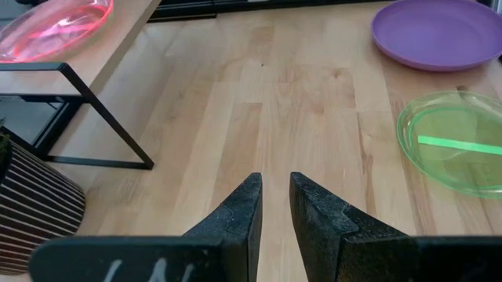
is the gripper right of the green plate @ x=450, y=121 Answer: Nope
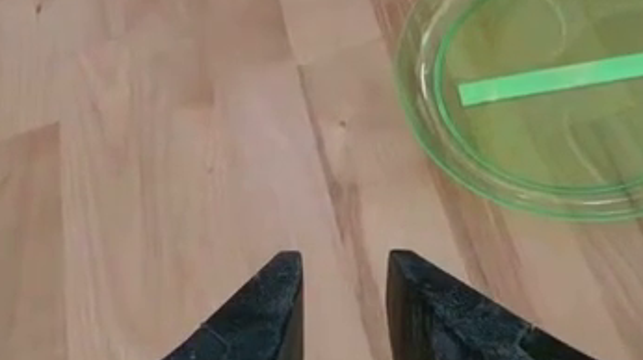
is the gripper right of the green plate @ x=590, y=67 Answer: Nope
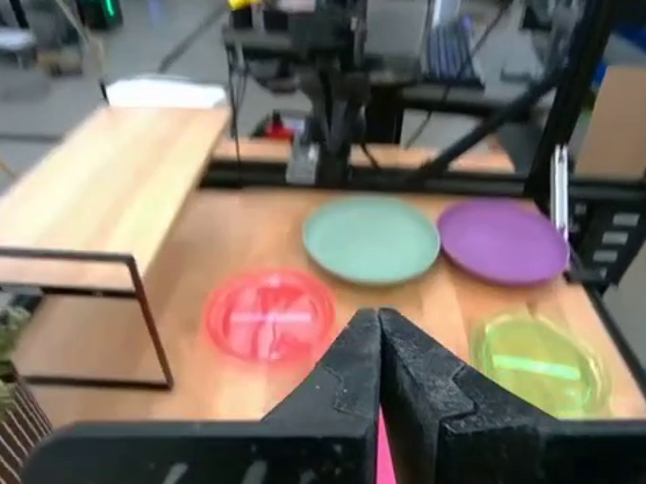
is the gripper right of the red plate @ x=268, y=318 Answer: Yep
